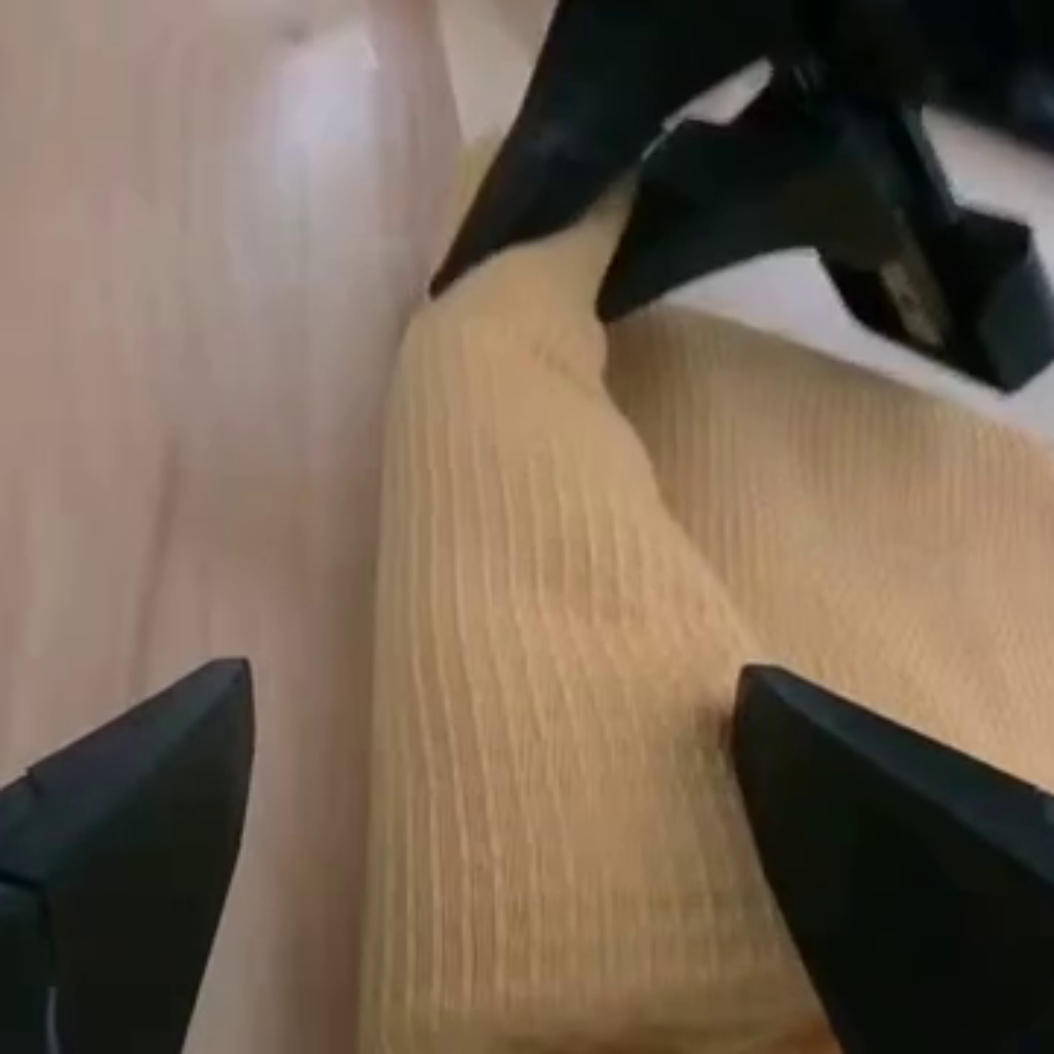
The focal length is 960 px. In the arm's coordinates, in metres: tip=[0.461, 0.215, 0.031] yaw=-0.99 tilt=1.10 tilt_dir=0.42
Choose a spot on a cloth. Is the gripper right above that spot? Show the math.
Cloth: at (566, 589)
Spot straight below the gripper: (489, 707)
Offset right in the picture ≈ 0.010 m
Offset up in the picture ≈ 0.016 m
Picture right, in the arm's axes = (cos(yaw), sin(yaw)) = (cos(-0.99), sin(-0.99)) = (0.549, -0.836)
Picture up, in the arm's axes = (-sin(yaw), cos(yaw)) = (0.836, 0.549)
Move = offset right * picture right + offset up * picture up = 0.010 * (0.549, -0.836) + 0.016 * (0.836, 0.549) = (0.019, 0.000) m
Target = tip + move = (0.461, 0.215) + (0.019, 0.000) = (0.480, 0.215) m
Distance to move = sqrt(0.019^2 + 0.000^2) = 0.019 m
Lined up (within 0.02 m)? 0.019 < 0.02, so yes
